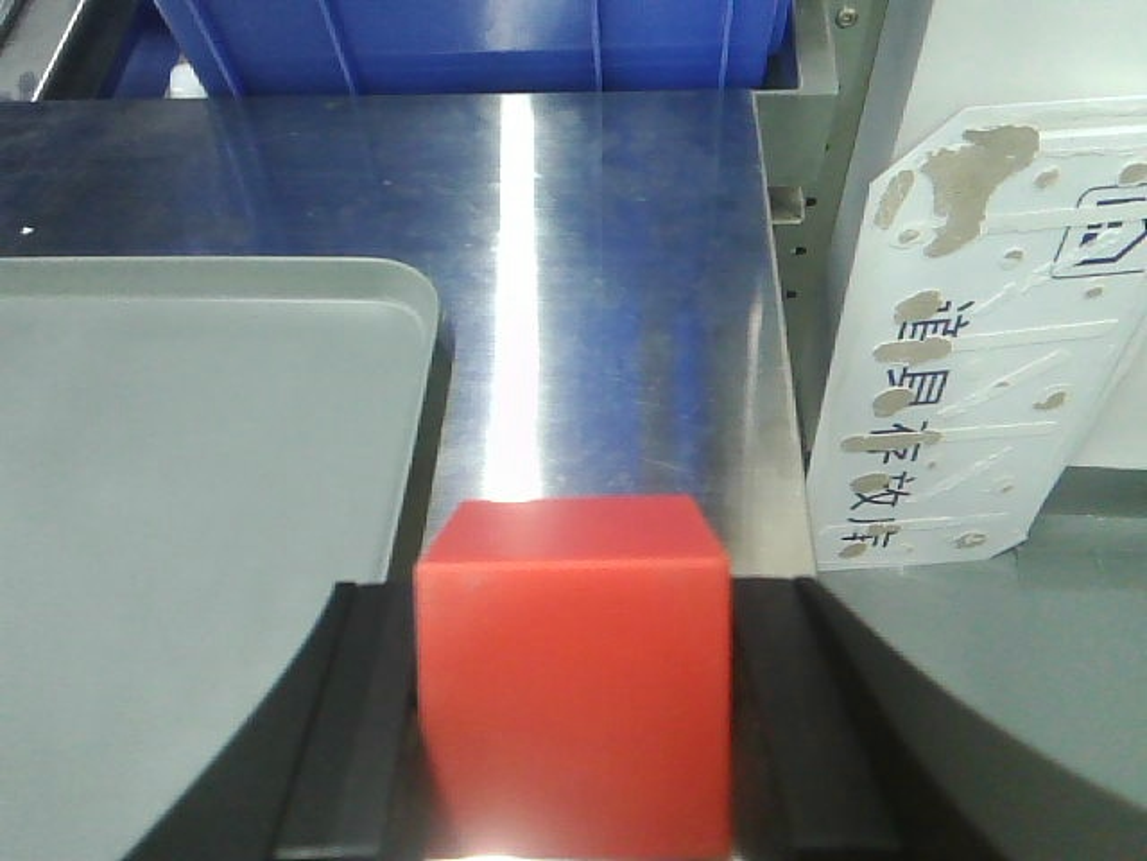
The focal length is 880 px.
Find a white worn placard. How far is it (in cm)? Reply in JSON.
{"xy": [997, 296], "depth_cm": 81.0}
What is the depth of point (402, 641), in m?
0.10
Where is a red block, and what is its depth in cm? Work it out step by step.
Position in the image: (576, 646)
Edges: (418, 678), (728, 678)
Span in pixels = 728 - 418 = 310 px
Physical span ≈ 3.2 cm
Distance = focal length × physical span / span in pixels = 880 × 3.2 / 310 = 9.1 cm
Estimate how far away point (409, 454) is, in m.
0.30
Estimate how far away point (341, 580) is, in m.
0.30
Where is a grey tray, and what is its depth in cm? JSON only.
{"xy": [208, 413], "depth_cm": 34.1}
